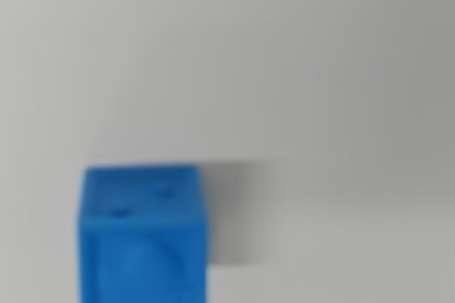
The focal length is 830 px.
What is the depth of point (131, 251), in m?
0.340
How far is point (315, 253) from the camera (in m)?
0.400
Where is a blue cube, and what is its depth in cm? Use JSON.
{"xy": [144, 217], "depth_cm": 34.1}
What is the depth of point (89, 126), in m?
0.381
